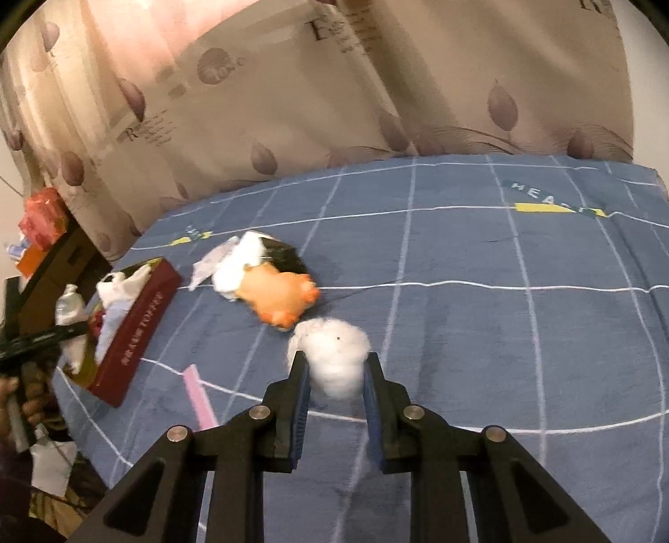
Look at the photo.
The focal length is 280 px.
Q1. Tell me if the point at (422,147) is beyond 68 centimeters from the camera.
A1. Nope.

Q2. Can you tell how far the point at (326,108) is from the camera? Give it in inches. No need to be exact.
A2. Depth: 16 inches.

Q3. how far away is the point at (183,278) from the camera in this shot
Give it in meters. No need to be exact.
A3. 0.39 meters.

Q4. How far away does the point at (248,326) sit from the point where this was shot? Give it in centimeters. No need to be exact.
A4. About 27 centimeters from the camera.

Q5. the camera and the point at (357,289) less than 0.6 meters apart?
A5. Yep.

